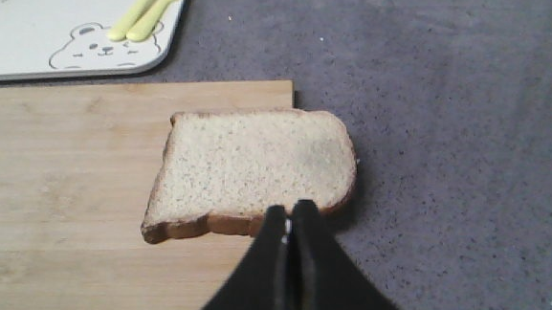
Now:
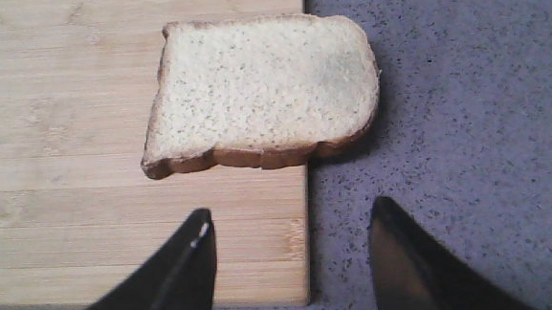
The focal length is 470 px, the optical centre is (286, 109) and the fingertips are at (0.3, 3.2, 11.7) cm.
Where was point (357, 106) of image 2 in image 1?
[336, 183]
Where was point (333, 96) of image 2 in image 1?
[316, 174]
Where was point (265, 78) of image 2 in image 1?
[257, 158]
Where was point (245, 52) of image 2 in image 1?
[241, 136]
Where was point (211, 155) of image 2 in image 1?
[205, 221]
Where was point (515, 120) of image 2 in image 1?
[476, 204]
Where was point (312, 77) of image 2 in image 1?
[298, 158]
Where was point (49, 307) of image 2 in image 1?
out of view
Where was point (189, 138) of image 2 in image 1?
[187, 205]
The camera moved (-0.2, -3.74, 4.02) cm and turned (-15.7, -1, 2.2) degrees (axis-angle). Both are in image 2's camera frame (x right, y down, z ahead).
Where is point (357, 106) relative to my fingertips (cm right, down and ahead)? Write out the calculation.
Match in image 1: (336, 183)
Lens distortion: small
Corrected for the turn = (336, 183) rotated by (15.7, 1, -2.2) degrees = (344, 51)
Shift in y = 51 - 106 = -55 px
Pixels from centre = 51 - 109 = -58 px
Depth = (focal length · move down - pixels from centre · move ahead) / shift = (470 · (-3.74) - (-58) · 4.02) / (-55) = (-1757.8 - (-233.16)) / (-55) = -1524.64 / (-55) = 27.7 cm
Right of the camera = (x - centre x) · depth / focal length = (357 - 286) · 27.7 / 470 = 4.2 cm
Down from the camera = (y - centre y) · depth / focal length = (106 - 109) · 27.7 / 470 = -0.2 cm
From the fingertips = (right, down, depth) - fingertips = (4.2, -0.2, 27.7) - (0.3, 3.2, 11.7) = (3.9, -3.4, 16.0) cm
Would the fingertips close on that exact spot? no
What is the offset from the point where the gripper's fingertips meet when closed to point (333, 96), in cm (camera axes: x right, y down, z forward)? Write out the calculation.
Match in image 1: (316, 174)
Lens distortion: small
Corrected for the turn = (316, 174) rotated by (15.7, 1, -2.2) degrees = (324, 43)
Shift in y = 43 - 96 = -53 px
Pixels from centre = 43 - 109 = -66 px
Depth = (focal length · move down - pixels from centre · move ahead) / shift = (470 · (-3.74) - (-66) · 4.02) / (-53) = (-1757.8 - (-265.32)) / (-53) = -1492.48 / (-53) = 28.2 cm
Right of the camera = (x - centre x) · depth / focal length = (333 - 286) · 28.2 / 470 = 2.8 cm
Down from the camera = (y - centre y) · depth / focal length = (96 - 109) · 28.2 / 470 = -0.8 cm
From the fingertips = (right, down, depth) - fingertips = (2.8, -0.8, 28.2) - (0.3, 3.2, 11.7) = (2.5, -4.0, 16.5) cm
Would the fingertips close on that exact spot? no
